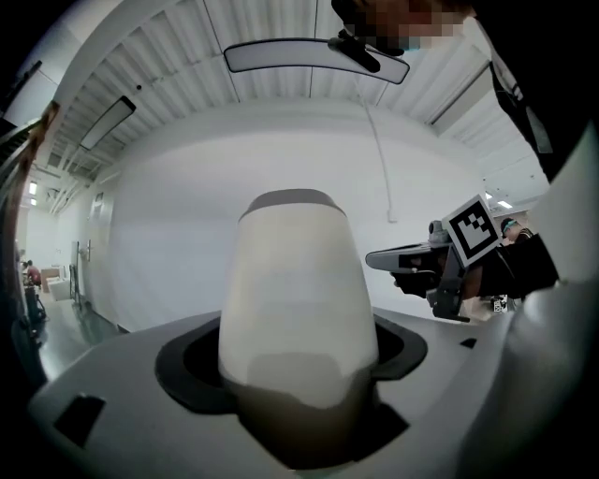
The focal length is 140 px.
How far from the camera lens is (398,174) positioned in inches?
37.30

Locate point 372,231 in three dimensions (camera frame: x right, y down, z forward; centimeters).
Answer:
(52.6, -5.7, 92.0)

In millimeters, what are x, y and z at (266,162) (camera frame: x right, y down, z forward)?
(-236, -578, 963)

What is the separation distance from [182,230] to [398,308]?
174.8 cm

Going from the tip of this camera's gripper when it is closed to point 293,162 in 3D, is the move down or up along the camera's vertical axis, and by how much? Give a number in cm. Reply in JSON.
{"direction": "up", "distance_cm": 62.3}

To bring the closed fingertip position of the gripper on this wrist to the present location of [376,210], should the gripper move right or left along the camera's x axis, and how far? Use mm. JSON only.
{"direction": "right", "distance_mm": 561}

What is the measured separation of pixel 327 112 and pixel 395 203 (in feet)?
3.24

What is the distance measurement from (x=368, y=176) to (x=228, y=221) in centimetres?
107.7

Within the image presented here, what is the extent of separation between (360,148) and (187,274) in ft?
5.56

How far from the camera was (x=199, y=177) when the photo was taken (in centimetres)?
96.7

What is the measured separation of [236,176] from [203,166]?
35.6cm

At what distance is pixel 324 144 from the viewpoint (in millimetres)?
969

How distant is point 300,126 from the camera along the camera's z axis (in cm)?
98.5

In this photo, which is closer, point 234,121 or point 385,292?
point 385,292

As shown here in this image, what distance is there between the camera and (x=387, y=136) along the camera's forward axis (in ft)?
3.19

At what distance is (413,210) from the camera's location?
927 millimetres

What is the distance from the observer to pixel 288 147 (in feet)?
3.18

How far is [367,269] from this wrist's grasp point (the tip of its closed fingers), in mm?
898

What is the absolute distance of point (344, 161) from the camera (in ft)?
3.14

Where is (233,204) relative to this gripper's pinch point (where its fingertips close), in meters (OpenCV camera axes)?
(-0.469, -0.306, 0.834)

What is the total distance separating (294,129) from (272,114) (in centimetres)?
28.6

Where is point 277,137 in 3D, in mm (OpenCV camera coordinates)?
(-162, -813, 978)

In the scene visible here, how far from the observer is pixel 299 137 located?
97.6 centimetres
